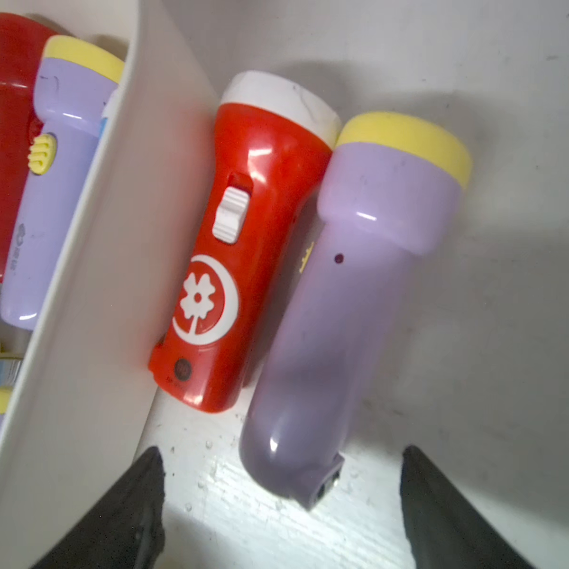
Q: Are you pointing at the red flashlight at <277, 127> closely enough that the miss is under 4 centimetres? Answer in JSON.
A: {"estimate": false}
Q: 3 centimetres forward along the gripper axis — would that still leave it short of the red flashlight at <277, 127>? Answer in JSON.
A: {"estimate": true}
